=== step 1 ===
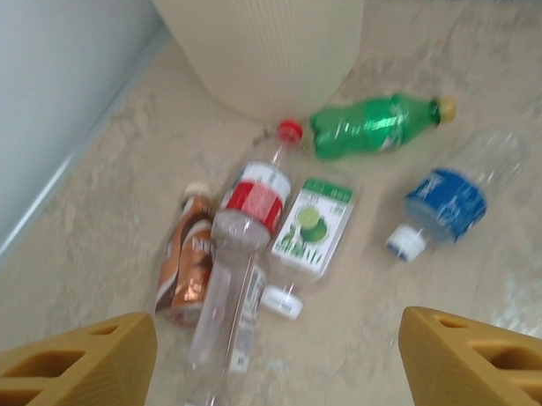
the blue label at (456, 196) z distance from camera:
31 cm
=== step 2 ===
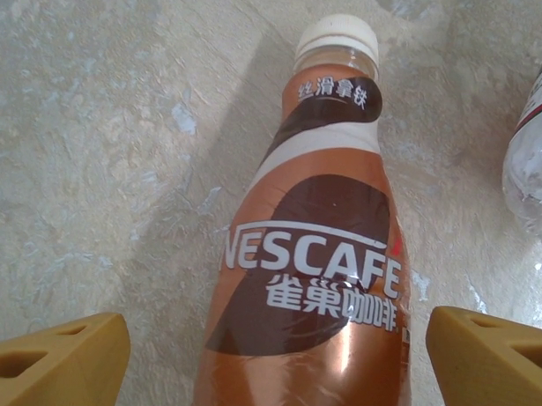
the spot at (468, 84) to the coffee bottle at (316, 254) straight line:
13 cm
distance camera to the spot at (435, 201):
14 cm
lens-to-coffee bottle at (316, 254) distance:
8 cm
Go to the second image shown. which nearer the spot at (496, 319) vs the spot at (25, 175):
the spot at (496, 319)
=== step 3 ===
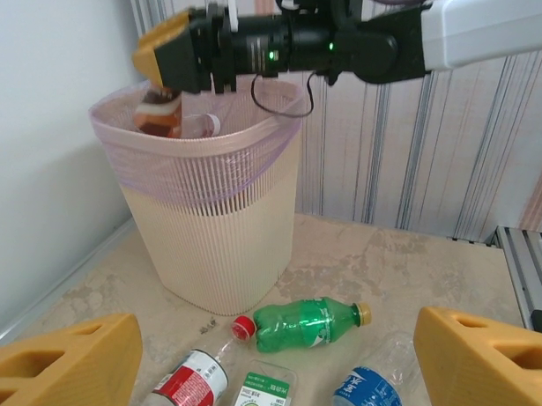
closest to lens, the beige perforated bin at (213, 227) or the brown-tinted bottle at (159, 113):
the brown-tinted bottle
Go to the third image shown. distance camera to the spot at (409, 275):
58 cm
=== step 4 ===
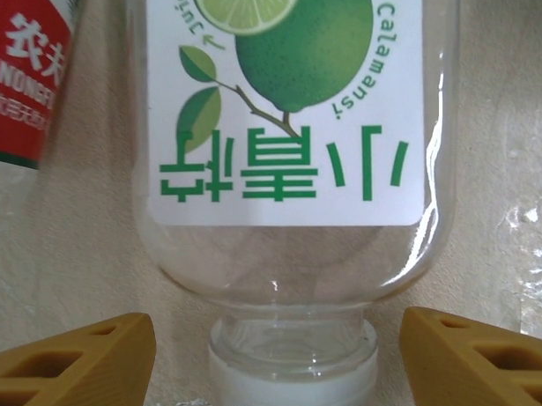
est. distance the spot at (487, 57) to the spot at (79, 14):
13 cm
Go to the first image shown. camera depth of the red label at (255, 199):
35 cm
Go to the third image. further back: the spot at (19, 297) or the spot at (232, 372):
the spot at (19, 297)
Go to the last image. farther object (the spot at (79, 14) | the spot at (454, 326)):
the spot at (79, 14)
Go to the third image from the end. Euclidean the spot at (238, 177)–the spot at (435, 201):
8 cm
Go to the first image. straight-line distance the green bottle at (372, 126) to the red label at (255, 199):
15 cm
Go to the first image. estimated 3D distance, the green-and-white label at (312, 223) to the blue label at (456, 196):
13 cm
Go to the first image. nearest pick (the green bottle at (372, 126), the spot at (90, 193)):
the green bottle at (372, 126)
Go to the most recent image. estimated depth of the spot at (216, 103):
6 cm
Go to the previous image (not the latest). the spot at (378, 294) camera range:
55 cm
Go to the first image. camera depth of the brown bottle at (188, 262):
34 cm
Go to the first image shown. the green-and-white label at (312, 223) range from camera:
35 cm
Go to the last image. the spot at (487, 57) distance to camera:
10 cm
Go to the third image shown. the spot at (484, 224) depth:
68 cm
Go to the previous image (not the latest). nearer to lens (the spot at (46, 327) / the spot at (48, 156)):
the spot at (46, 327)
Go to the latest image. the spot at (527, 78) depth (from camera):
10 cm
